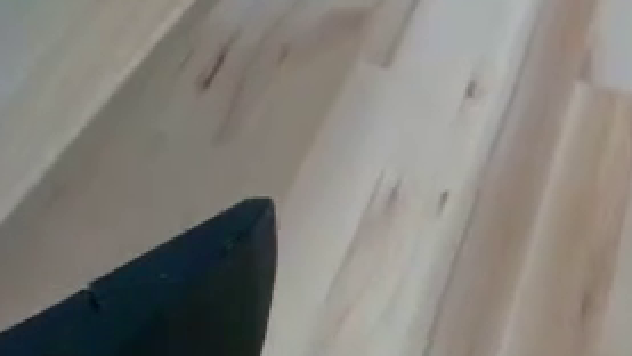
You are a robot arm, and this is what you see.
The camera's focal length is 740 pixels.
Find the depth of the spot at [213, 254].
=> Estimated at 8.8 centimetres.
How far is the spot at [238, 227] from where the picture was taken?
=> The depth is 9.7 centimetres.
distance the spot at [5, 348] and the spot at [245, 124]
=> Just about 37.9 centimetres.
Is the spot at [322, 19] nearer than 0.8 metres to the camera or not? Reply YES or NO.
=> YES
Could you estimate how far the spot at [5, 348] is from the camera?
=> Looks like 7.0 centimetres.
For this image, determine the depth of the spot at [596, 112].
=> Depth: 42.3 centimetres.
